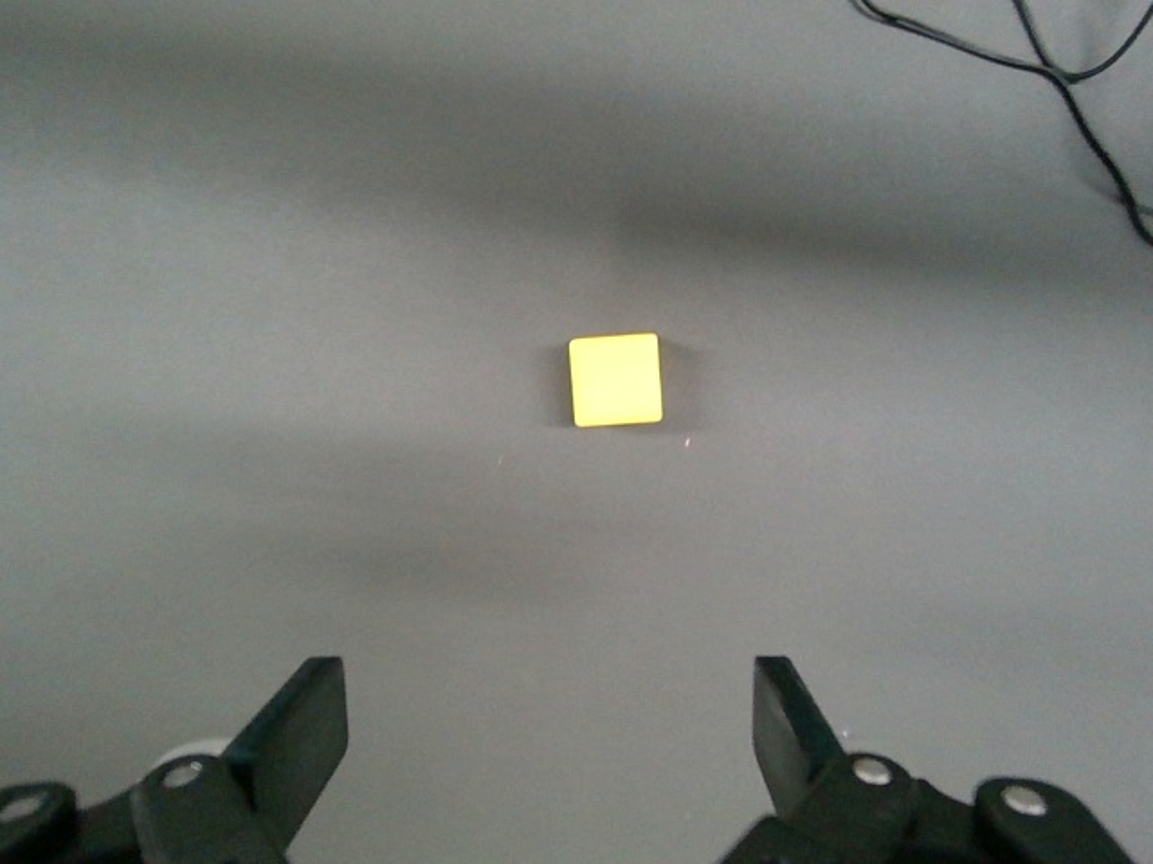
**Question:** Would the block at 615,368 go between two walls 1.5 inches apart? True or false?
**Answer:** false

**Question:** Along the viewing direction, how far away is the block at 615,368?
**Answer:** It's roughly 0.401 meters from the lens.

